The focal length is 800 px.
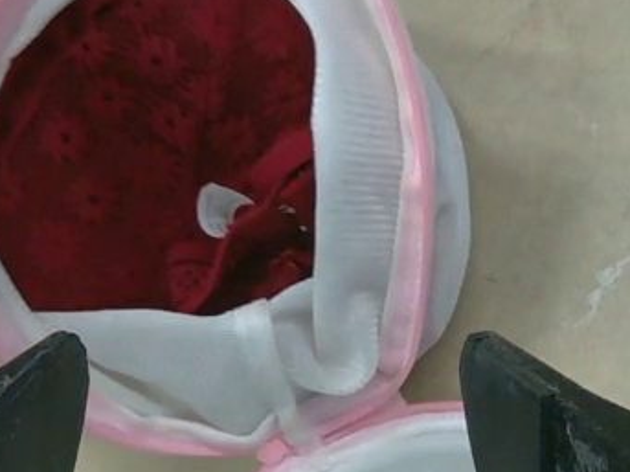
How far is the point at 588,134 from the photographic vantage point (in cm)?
26.8

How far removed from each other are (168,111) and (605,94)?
0.470ft

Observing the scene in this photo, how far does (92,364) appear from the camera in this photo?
23.6cm

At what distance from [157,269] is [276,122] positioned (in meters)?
0.06

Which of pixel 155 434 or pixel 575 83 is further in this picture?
pixel 575 83

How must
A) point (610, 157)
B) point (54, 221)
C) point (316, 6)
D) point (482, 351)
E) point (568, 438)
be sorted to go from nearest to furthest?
1. point (568, 438)
2. point (482, 351)
3. point (316, 6)
4. point (54, 221)
5. point (610, 157)

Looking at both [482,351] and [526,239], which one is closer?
[482,351]

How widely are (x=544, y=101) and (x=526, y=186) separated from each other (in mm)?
30

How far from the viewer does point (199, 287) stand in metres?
0.24

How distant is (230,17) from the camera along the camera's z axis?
0.749 ft

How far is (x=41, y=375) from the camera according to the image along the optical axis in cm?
12.0

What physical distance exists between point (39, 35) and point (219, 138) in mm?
60

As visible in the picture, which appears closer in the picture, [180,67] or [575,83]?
[180,67]

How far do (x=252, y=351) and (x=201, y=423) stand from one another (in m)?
0.04

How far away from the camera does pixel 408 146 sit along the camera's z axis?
0.714ft

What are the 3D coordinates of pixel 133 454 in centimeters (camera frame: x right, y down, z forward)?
(-7.2, 8.6, 31.0)

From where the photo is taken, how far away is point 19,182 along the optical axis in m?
0.23

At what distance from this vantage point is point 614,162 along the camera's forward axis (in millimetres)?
262

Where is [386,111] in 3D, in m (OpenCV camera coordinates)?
(0.019, -0.033, 0.216)

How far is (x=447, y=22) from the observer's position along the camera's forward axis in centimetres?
30.3

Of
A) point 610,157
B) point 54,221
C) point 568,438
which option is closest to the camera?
point 568,438

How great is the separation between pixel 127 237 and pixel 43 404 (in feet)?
0.42

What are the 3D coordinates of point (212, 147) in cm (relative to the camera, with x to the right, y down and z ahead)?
(-3.1, -2.6, 24.0)
